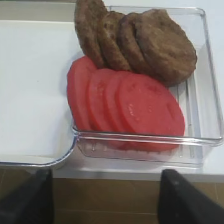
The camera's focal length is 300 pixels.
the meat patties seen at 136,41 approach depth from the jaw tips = 22 centimetres
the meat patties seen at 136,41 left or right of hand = right
